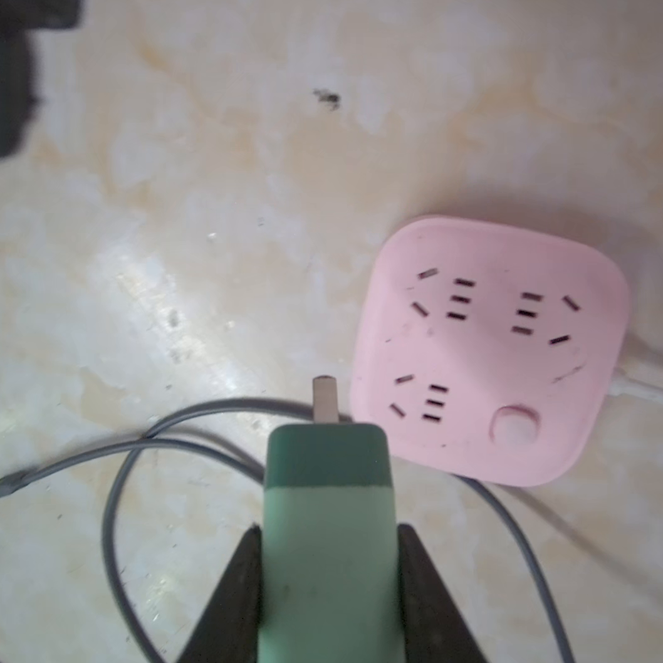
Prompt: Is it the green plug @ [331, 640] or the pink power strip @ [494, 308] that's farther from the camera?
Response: the pink power strip

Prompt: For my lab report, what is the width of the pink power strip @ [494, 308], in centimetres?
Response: roughly 10 cm

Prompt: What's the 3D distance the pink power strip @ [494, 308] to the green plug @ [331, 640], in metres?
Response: roughly 0.12 m

